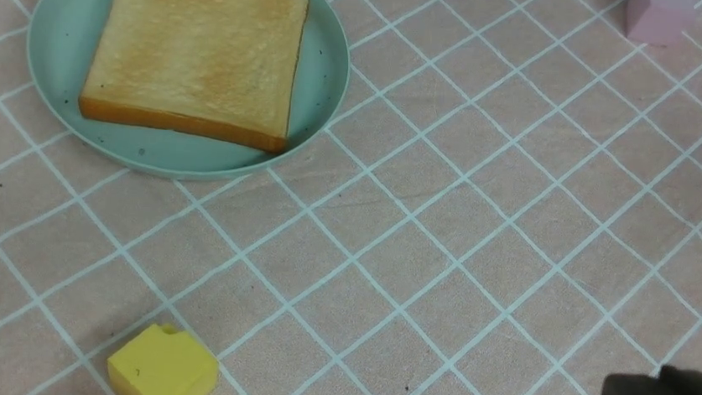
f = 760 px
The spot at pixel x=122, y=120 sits 451 millimetres from the camera.
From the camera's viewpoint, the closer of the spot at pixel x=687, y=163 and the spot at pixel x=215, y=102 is the spot at pixel x=215, y=102.
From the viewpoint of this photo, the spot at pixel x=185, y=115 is 440 millimetres away.
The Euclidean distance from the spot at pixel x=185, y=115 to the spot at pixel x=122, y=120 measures 41 millimetres.
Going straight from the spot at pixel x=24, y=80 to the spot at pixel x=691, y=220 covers 435 millimetres.
